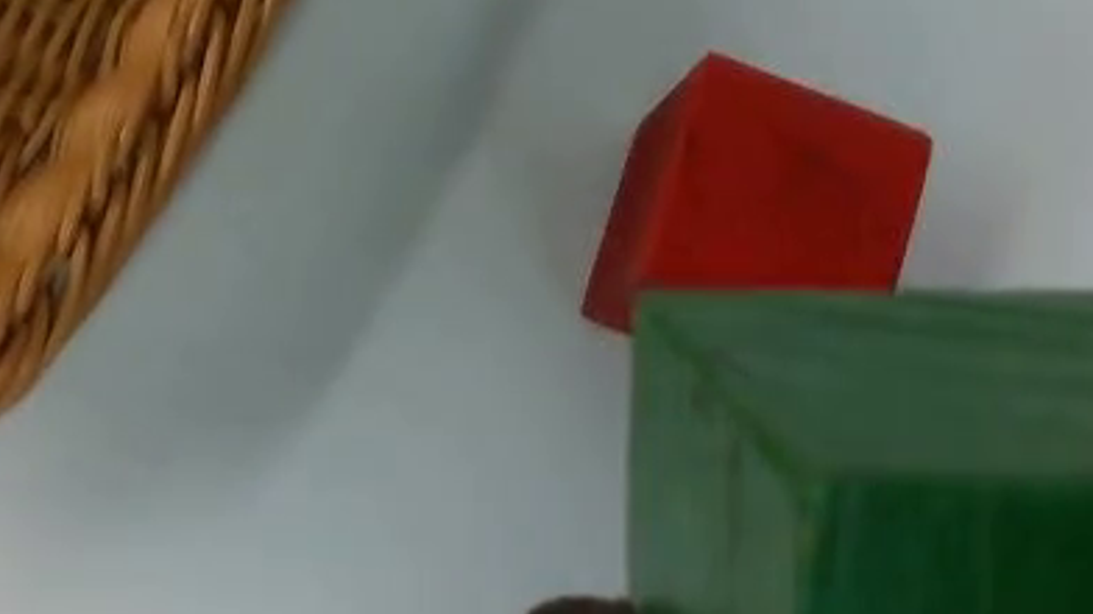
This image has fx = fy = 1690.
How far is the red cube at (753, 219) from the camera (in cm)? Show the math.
Real size ~ 6.3 cm
Opposite edges: (622, 176), (900, 269)
Size in pixels = sqrt((900 - 622)**2 + (269 - 176)**2) = 293 px
Depth = focal length * real size / size in pixels = 1690 * 6.3 / 293 = 36.3 cm
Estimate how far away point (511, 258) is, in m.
0.377
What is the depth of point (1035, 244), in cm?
39.6
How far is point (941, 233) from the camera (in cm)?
39.4
